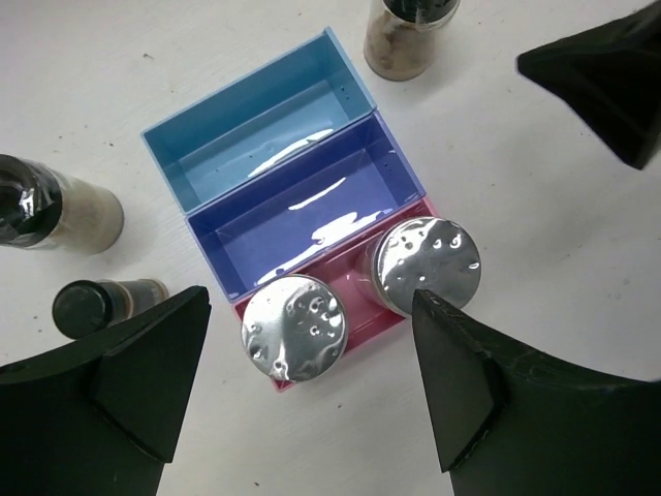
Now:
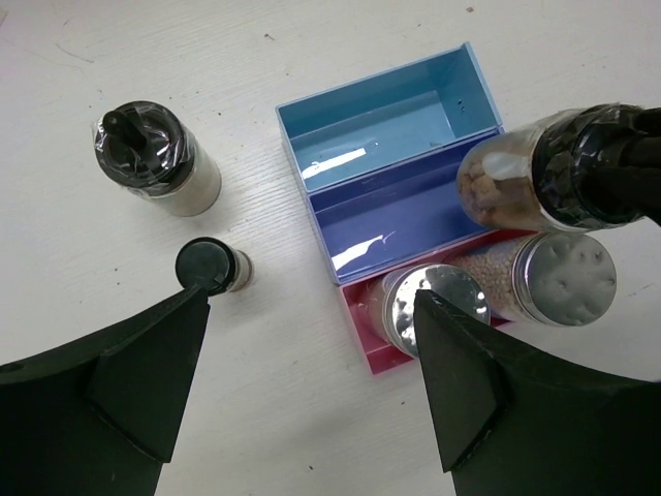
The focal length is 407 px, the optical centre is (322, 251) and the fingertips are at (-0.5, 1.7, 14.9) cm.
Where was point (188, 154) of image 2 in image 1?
[48, 200]
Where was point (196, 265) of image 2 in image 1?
[71, 311]
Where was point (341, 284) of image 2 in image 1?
[233, 303]
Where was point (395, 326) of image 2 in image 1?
[248, 349]
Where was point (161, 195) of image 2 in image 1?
[35, 245]
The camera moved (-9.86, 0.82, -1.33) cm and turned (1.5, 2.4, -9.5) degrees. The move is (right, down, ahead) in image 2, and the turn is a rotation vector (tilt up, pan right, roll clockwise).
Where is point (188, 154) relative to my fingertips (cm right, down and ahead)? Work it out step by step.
In image 1: (48, 200)
Lens distortion: small
Corrected for the turn = (48, 200) rotated by (-1.5, -2.4, 9.5) degrees = (36, 162)
Shift in x = 36 - 188 = -152 px
Pixels from centre = 36 - 322 = -286 px
Depth = (focal length * move right - pixels from centre * move ahead) / shift = (407 * (-9.86) - (-286) * (-1.33)) / (-152) = (-4013.02 - 380.38) / (-152) = -4393.4 / (-152) = 28.9 cm
Right of the camera = (x - centre x) * depth / focal length = (188 - 322) * 28.9 / 407 = -9.5 cm
Down from the camera = (y - centre y) * depth / focal length = (154 - 251) * 28.9 / 407 = -6.9 cm
Offset = (right, down, depth) - fingertips = (-9.5, -6.9, 28.9) - (-0.5, 1.7, 14.9) = (-9.0, -8.6, 14.0) cm
Is that point where the fingertips would close? no
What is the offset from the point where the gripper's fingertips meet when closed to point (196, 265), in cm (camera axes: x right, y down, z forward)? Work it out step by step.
In image 1: (71, 311)
Lens distortion: small
Corrected for the turn = (71, 311) rotated by (-1.5, -2.4, 9.5) degrees = (38, 279)
Shift in x = 38 - 196 = -158 px
Pixels from centre = 38 - 322 = -284 px
Depth = (focal length * move right - pixels from centre * move ahead) / shift = (407 * (-9.86) - (-284) * (-1.33)) / (-158) = (-4013.02 - 377.72) / (-158) = -4390.74 / (-158) = 27.8 cm
Right of the camera = (x - centre x) * depth / focal length = (196 - 322) * 27.8 / 407 = -8.6 cm
Down from the camera = (y - centre y) * depth / focal length = (265 - 251) * 27.8 / 407 = 1.0 cm
Offset = (right, down, depth) - fingertips = (-8.6, 1.0, 27.8) - (-0.5, 1.7, 14.9) = (-8.1, -0.7, 12.9) cm
Is that point where the fingertips would close? no
